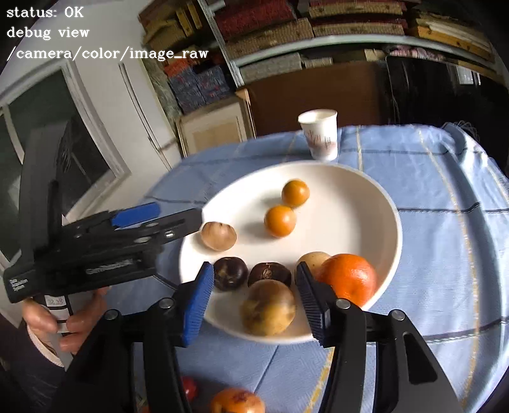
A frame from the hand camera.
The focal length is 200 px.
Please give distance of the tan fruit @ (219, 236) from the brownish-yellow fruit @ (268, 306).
roughly 120 millimeters
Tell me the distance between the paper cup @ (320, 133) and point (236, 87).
It's about 1110 millimeters.
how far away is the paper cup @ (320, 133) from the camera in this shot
Depth: 306 millimeters.
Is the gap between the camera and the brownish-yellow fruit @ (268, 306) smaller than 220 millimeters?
Yes.
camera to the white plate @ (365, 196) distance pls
That's 216 millimeters.
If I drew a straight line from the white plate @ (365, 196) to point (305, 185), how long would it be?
That's roughly 81 millimeters.
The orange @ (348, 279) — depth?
Depth: 116 millimeters.
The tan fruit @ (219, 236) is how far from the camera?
The camera is 228 millimeters from the tan fruit @ (219, 236).
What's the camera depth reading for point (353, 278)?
Estimated at 115 millimeters.
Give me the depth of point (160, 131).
About 1297 millimeters.
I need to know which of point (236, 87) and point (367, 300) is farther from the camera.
Point (236, 87) is further away.
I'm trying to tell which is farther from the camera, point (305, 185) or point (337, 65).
I'd go with point (337, 65).
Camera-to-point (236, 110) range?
1126 millimeters from the camera.
